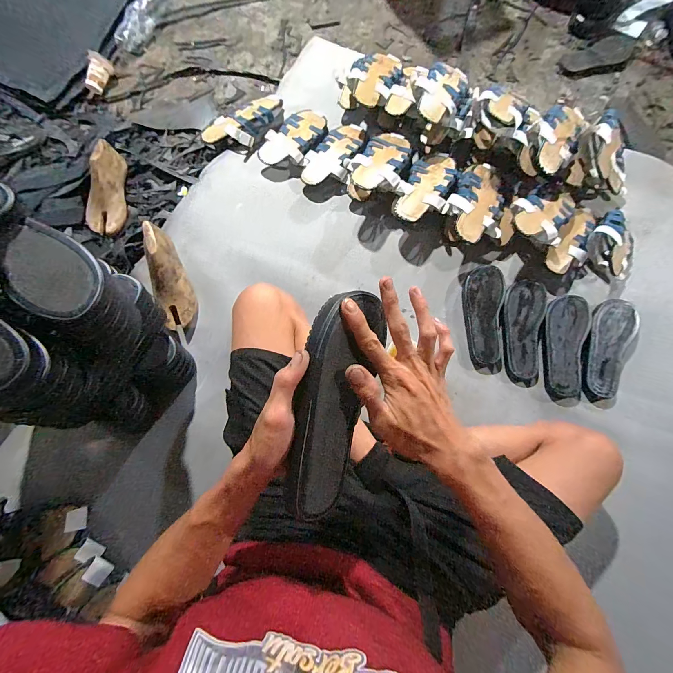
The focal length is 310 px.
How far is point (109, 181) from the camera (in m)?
0.719
